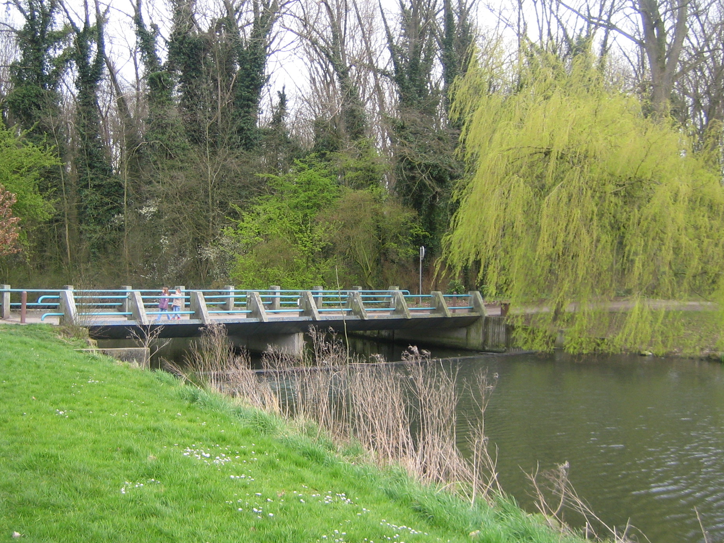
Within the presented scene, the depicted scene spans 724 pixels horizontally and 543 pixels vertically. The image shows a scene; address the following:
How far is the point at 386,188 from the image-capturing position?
29978 millimetres

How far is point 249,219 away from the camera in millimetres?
27111

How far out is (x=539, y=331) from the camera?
17029mm

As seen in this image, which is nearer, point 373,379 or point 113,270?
point 373,379

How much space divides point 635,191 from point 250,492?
12.6m

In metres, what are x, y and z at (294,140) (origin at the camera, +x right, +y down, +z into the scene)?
(-3.37, -6.54, 32.03)

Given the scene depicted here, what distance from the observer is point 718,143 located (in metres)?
16.1

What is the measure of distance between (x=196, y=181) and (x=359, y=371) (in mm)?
20719

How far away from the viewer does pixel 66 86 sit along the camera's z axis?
32213 millimetres

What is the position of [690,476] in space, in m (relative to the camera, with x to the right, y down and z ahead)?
(5.00, 3.12, 10.09)

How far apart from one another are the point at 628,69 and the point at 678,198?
10.9 metres

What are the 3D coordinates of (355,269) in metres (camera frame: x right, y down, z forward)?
(-0.31, -0.11, 28.32)

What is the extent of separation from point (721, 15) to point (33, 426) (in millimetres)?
32488

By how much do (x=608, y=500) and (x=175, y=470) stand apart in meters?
6.45

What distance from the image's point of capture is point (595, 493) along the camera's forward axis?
938 centimetres

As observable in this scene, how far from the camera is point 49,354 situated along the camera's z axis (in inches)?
430

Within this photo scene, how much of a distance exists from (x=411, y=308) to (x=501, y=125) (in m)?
9.51

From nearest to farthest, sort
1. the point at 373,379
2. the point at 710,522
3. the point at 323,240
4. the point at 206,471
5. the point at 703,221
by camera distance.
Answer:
the point at 206,471 < the point at 710,522 < the point at 373,379 < the point at 703,221 < the point at 323,240

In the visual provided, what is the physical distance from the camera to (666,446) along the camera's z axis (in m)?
11.6

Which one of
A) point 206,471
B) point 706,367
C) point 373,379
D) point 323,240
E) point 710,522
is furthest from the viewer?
point 323,240

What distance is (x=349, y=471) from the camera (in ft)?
20.4

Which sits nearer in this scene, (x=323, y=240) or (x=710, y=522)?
(x=710, y=522)
